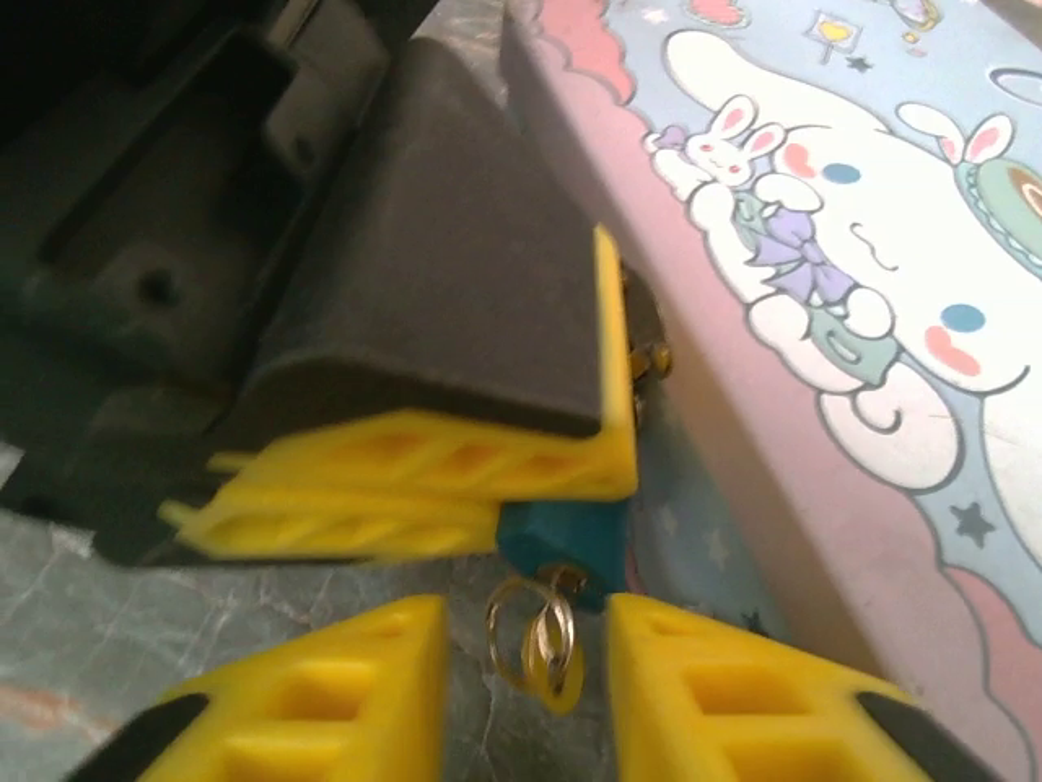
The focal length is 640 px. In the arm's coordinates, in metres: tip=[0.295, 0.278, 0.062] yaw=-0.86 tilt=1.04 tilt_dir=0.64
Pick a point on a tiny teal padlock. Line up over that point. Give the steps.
Tiny teal padlock: pixel (562, 533)
Where the gripper would land: (530, 625)
Gap right in the image ~ 0.003 m
Gap up in the image ~ 0.011 m
Image right, in the arm's axes = (cos(yaw), sin(yaw)) = (cos(-0.86), sin(-0.86)) = (0.652, -0.758)
Image up, in the arm's axes = (-sin(yaw), cos(yaw)) = (0.758, 0.652)
Move = gap right * image right + gap up * image up = 0.003 * (0.652, -0.758) + 0.011 * (0.758, 0.652) = (0.010, 0.005) m
Target = tip + move = (0.295, 0.278) + (0.010, 0.005) = (0.305, 0.283) m
Length of the move = sqrt(0.010**2 + 0.005**2) = 0.011 m
Lined up before moving (within 0.02 m)? 0.011 < 0.02, so yes
